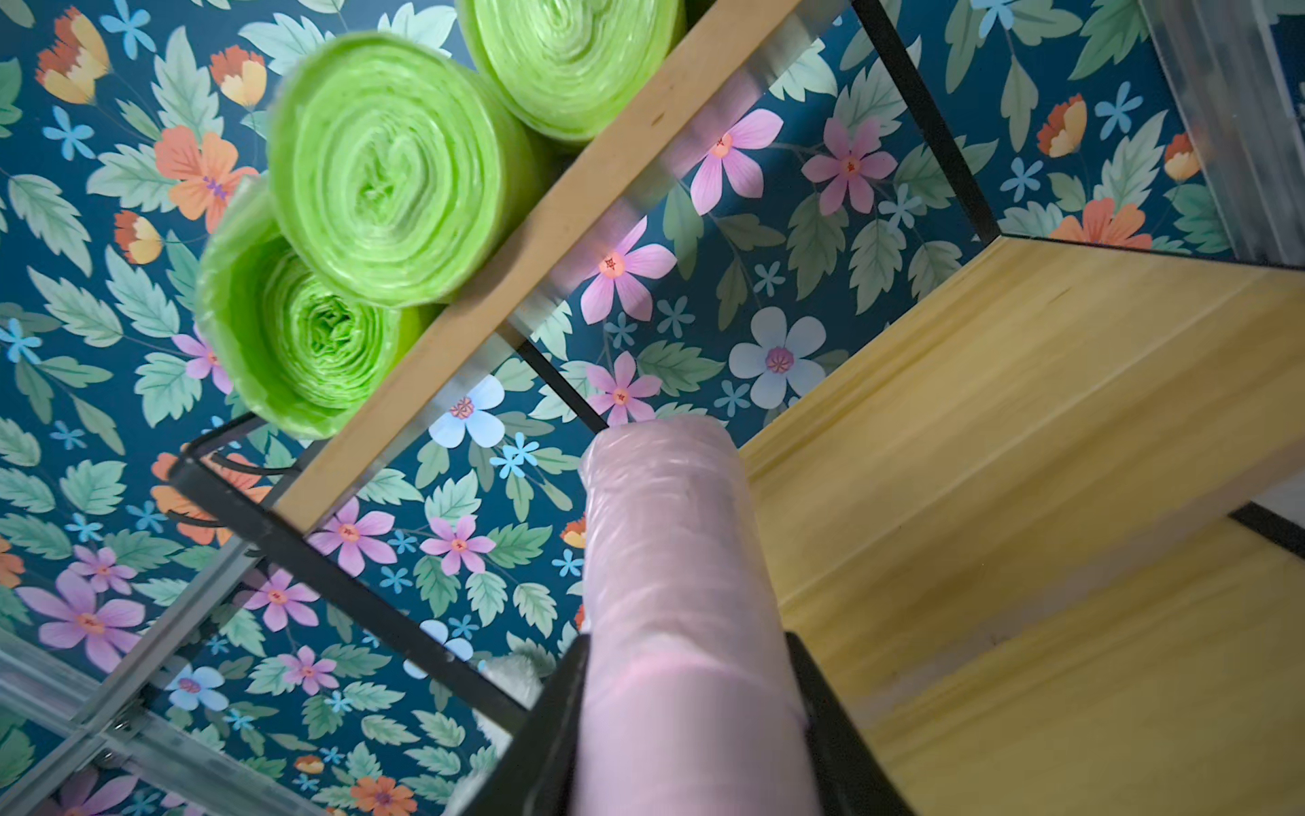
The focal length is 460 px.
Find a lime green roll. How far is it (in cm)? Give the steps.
Position in the image: (410, 171)
Edges: (305, 260), (472, 72)
Apparent span = sqrt((472 - 305)^2 + (260 - 72)^2) = 251 px
Physical span: about 5.5 cm
Distance from the camera = focal length * physical span / apparent span = 460 * 5.5 / 251 = 10.1 cm
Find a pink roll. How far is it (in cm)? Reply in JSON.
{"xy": [677, 672], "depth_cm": 7.1}
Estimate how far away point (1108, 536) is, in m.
0.138
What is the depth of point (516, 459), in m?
0.451
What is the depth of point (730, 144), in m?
0.350
